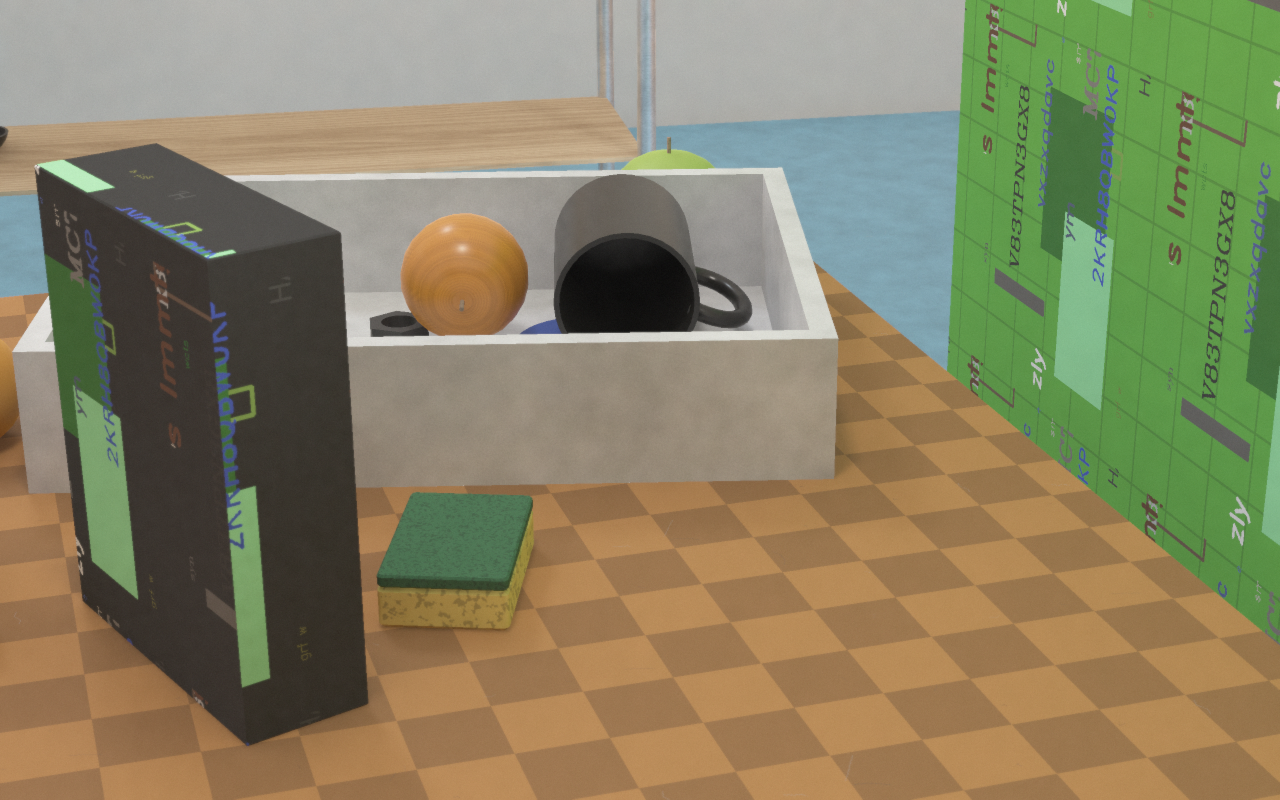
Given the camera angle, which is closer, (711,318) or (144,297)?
(144,297)

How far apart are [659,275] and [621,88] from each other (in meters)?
3.487

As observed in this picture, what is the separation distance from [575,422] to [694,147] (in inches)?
141.66

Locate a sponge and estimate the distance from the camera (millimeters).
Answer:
(456, 561), 974 millimeters

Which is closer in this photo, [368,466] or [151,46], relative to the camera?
[368,466]

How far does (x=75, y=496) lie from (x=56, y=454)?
0.440ft

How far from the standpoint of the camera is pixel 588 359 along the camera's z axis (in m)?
1.088

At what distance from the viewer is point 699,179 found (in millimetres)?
1354

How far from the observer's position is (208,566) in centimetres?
86.8

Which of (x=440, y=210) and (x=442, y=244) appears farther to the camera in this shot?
(x=440, y=210)

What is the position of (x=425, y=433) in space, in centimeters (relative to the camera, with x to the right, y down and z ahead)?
(-10.6, 1.7, 110.0)

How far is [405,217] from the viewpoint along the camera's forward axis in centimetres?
135.7

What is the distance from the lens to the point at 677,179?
1.354 m

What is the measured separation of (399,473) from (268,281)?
298mm

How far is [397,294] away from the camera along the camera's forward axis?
1.370 meters

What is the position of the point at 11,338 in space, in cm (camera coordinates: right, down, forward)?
(-36.9, -3.6, 131.1)

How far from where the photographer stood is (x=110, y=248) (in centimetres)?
87.4

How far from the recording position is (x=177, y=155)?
0.931m
